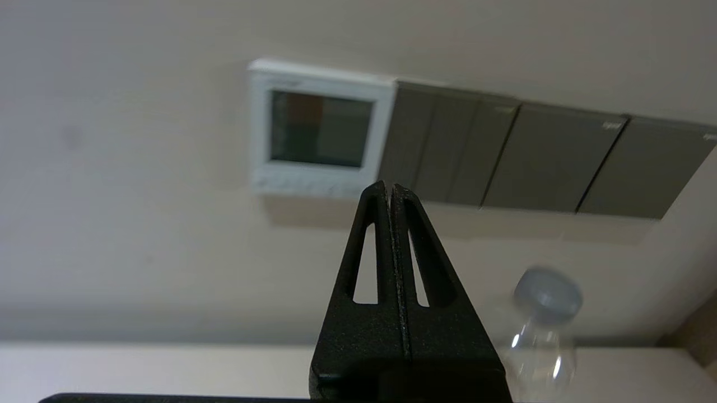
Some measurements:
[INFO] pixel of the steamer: Not in the image.
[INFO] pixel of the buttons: (308, 183)
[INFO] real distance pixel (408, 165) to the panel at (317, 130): 6.8 cm.
